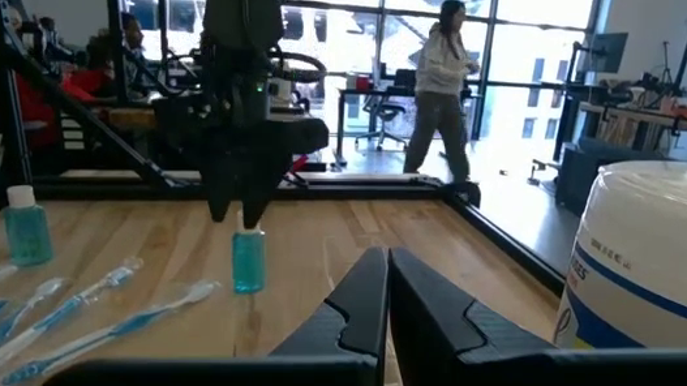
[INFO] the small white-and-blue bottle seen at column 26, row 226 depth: 46.8 cm
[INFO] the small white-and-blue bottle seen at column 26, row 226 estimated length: 9.1 cm
